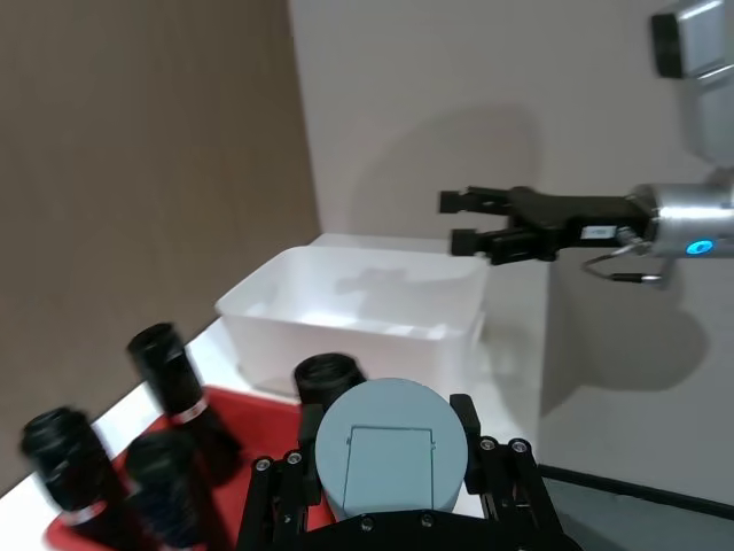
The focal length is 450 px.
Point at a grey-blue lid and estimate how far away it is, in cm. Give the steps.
Pixel: (390, 451)
Opposite edges: (314, 452), (466, 441)
Size in pixels = sqrt((466 - 314)^2 + (452 - 441)^2) = 152 px
True size: about 5.2 cm
Distance from the camera = focal length * true size / size in pixels = 450 * 5.2 / 152 = 15.4 cm
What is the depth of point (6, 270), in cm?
43.4
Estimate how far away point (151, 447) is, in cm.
25.8
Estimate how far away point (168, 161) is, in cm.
60.9
